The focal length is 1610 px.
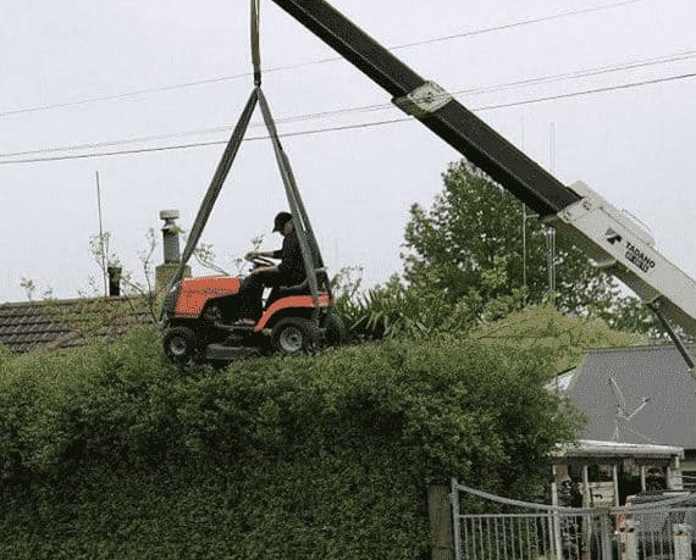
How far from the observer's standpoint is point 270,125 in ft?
54.9

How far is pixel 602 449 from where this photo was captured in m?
24.8

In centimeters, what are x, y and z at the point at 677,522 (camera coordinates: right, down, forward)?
(325, 240, 1592)

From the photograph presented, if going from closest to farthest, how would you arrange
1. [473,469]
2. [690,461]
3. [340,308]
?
[473,469]
[340,308]
[690,461]

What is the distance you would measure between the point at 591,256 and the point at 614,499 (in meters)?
10.2

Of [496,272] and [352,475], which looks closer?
[352,475]

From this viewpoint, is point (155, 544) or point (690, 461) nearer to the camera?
point (155, 544)

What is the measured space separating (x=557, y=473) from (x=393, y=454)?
10.0 meters

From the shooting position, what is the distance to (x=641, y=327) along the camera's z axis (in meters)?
72.4

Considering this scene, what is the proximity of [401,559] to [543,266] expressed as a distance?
51.1 meters

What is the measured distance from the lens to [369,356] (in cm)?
1738

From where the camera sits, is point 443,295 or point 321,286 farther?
point 443,295

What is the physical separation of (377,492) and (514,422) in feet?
5.38

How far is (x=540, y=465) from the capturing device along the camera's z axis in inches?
686

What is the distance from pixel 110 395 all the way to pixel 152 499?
4.36 feet

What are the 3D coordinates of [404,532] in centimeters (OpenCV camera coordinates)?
(60, 267, 1706)

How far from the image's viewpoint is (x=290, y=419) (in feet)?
57.9

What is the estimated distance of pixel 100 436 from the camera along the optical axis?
18950 millimetres

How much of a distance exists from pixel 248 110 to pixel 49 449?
192 inches

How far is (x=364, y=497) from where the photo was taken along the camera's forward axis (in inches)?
681

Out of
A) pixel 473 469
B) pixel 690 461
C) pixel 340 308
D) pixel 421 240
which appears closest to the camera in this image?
pixel 473 469

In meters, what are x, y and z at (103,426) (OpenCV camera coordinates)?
(-2.86, 1.71, 18.84)

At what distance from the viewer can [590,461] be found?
1028 inches
